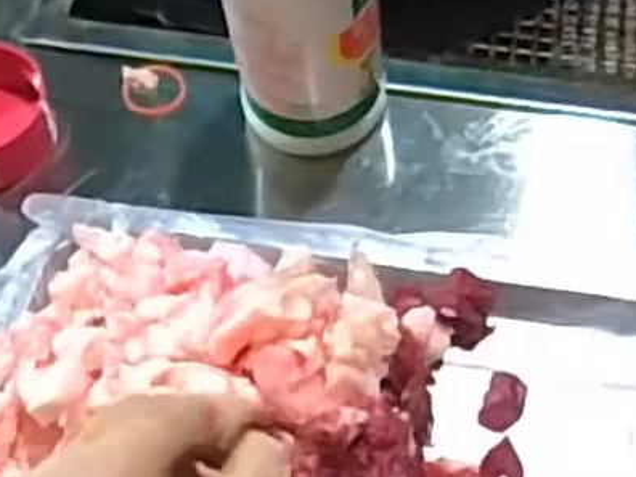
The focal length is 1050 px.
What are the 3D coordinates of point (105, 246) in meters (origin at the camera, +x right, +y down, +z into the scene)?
(-0.088, 0.003, 0.443)

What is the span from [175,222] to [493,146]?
151 mm

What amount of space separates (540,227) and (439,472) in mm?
128

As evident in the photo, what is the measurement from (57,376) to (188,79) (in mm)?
185

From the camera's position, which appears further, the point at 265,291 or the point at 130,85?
the point at 130,85

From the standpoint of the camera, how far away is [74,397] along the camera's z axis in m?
0.380

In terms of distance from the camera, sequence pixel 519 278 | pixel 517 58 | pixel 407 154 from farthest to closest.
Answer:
pixel 517 58 → pixel 407 154 → pixel 519 278

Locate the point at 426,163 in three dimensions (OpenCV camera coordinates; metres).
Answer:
(0.050, -0.035, 0.484)

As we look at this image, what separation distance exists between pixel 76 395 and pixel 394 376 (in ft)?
0.385

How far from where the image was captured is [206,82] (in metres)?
0.515

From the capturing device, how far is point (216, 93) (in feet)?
1.681

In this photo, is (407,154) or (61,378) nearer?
(61,378)

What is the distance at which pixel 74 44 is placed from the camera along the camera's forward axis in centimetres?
52.4

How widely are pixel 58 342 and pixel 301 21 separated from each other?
15.2 centimetres

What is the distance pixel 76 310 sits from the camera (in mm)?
432

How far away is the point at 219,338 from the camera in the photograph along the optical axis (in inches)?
15.06

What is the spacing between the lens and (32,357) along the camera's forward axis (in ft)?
1.285

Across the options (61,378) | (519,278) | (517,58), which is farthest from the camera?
(517,58)

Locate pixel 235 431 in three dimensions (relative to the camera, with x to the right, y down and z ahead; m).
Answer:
(-0.025, 0.059, 0.325)

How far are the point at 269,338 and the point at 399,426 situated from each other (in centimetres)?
5.8

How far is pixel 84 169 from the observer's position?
49.0cm

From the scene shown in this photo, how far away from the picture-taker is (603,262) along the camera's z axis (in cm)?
43.4
